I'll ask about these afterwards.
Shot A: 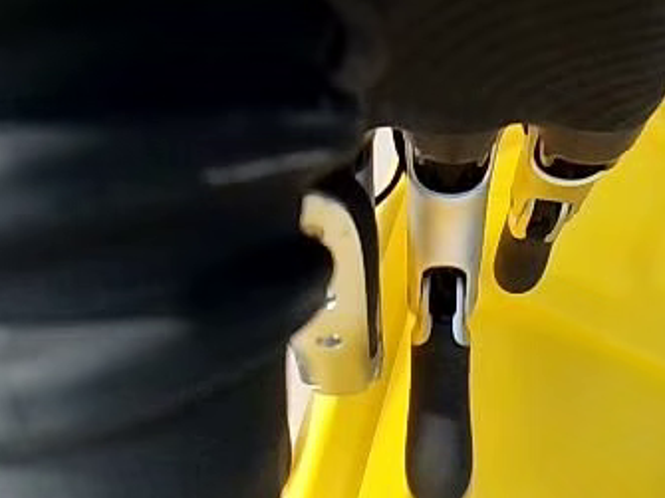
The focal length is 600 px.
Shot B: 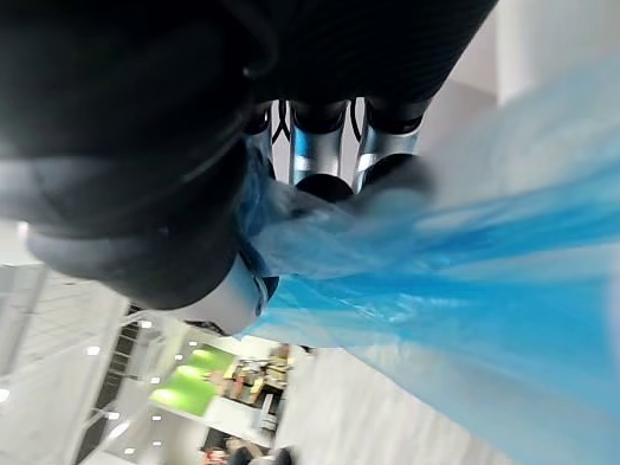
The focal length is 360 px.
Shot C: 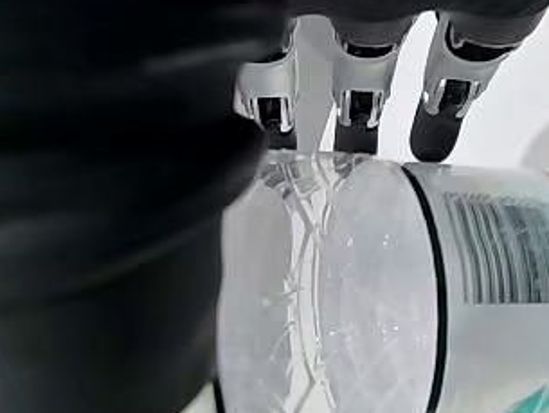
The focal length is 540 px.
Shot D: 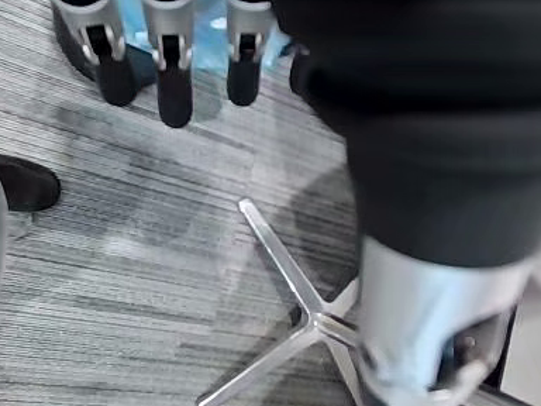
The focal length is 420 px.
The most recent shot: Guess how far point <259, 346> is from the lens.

About 0.692 m.

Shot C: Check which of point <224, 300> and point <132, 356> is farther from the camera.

Point <224, 300>, I'd say.

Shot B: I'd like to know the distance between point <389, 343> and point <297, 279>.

approx 0.045 m

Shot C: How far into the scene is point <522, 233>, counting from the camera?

That's 0.105 m.

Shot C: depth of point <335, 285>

The camera is 0.099 m from point <335, 285>.

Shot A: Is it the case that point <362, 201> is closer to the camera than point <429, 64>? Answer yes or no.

No.

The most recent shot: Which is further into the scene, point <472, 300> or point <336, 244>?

Point <336, 244> is more distant.

